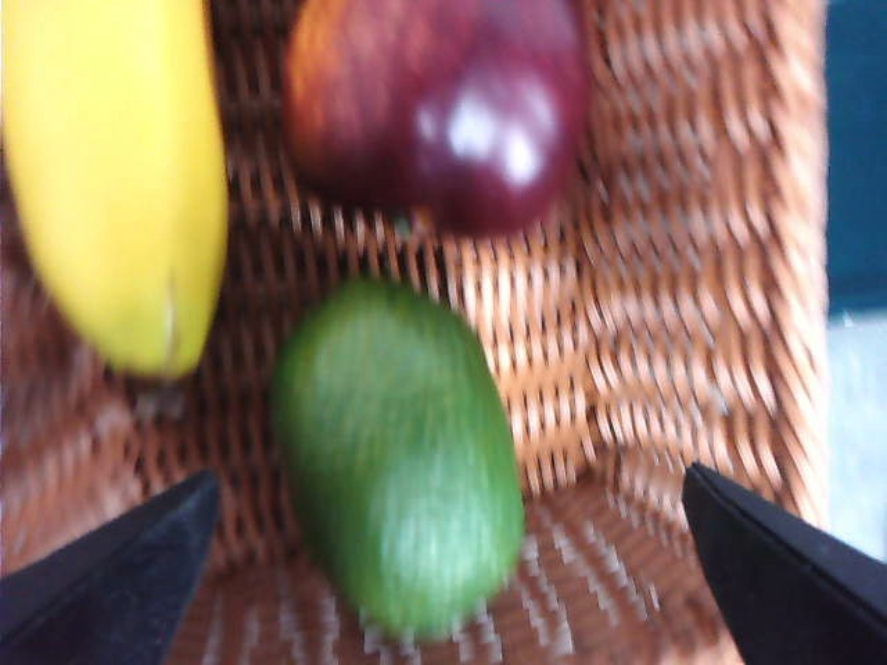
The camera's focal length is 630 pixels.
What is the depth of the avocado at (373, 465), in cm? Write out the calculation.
True size ≈ 4.9 cm
Edge pixels: (291, 488), (509, 427)
Size in pixels = √((509 − 291)² + (488 − 427)²) = 226 px
Distance from the camera = focal length × true size / size in pixels = 630 × 4.9 / 226 = 13.7 cm
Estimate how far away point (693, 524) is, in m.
0.118
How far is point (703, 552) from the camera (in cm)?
11.3
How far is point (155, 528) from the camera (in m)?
0.100
